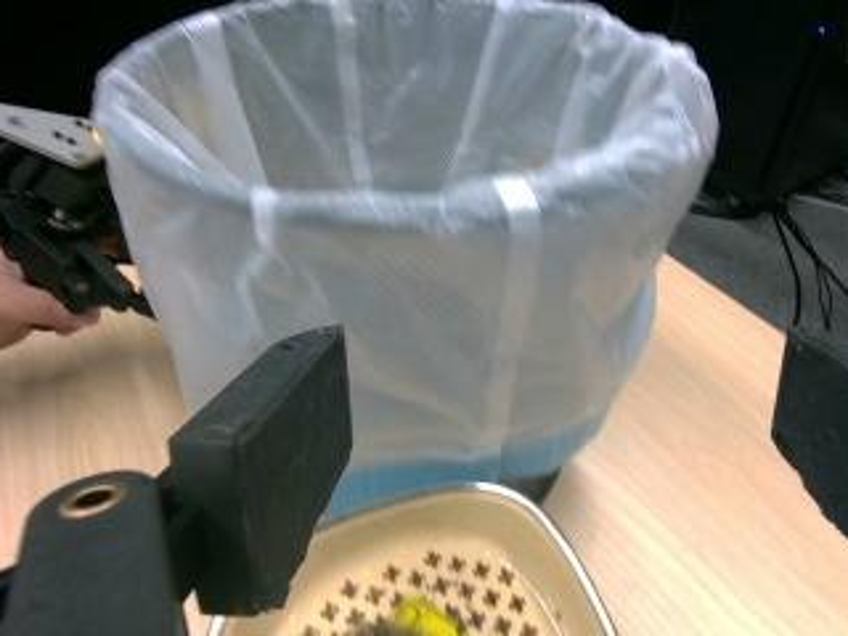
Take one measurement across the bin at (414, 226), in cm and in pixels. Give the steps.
Physical size ≈ 20.2 cm
Opposite edges: (143, 285), (701, 182)
Size in pixels = √((701 − 143)² + (285 − 182)²) = 567 px
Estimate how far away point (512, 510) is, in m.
0.252
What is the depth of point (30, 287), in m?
0.354
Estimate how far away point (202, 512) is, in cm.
6.6
